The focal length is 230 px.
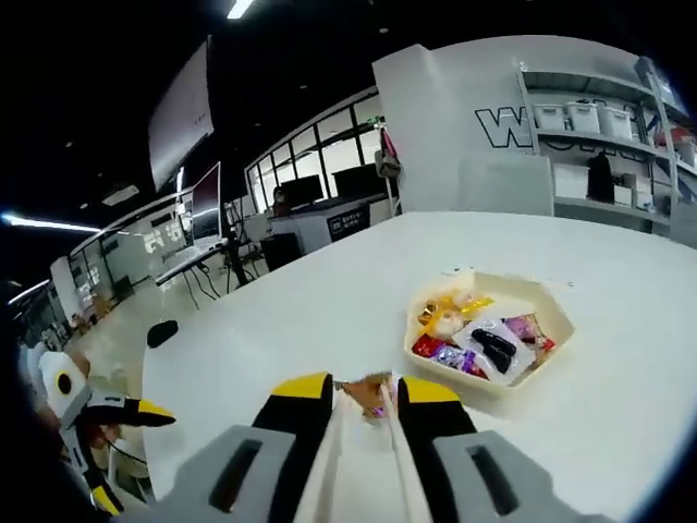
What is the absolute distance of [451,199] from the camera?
220.5 cm

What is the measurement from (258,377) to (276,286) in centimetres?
31.1

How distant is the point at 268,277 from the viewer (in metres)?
0.61

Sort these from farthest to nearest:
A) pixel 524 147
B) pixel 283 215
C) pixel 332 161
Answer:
pixel 332 161 → pixel 283 215 → pixel 524 147

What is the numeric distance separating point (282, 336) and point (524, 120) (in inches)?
102.78

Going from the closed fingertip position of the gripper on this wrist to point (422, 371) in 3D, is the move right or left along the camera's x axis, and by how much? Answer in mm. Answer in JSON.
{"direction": "right", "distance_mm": 53}

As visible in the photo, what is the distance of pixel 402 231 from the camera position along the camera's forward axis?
771 mm

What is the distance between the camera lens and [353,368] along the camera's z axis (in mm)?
249

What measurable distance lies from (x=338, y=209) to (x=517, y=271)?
1.97 m

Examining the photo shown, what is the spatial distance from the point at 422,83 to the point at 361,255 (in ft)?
7.78

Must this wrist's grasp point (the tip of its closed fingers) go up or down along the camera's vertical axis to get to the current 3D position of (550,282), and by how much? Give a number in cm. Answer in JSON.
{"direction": "up", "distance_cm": 3.7}

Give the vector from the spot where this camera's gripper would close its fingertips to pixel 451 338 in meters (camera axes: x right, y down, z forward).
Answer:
(0.084, 0.015, 0.098)

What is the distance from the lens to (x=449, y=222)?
77.9cm

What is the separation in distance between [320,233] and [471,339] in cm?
212.6

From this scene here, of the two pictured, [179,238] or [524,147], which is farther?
[179,238]

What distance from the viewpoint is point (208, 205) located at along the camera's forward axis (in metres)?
0.60

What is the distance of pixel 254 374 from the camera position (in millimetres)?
260

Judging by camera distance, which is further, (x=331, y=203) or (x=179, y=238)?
(x=179, y=238)

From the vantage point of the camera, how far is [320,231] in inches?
86.80

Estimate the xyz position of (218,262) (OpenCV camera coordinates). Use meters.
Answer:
(-2.770, -0.200, 3.791)

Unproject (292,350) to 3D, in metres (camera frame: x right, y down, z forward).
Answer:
(-0.098, 0.109, 0.298)

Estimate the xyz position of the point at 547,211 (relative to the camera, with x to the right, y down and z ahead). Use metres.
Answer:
(0.743, -0.243, 0.675)

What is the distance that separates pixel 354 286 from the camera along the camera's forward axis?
45.5 cm

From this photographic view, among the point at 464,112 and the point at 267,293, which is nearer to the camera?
the point at 267,293

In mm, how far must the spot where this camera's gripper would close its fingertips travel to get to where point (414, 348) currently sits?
114

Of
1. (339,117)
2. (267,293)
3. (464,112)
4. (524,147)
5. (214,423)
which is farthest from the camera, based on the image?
(339,117)

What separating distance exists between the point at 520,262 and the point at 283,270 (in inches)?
23.63
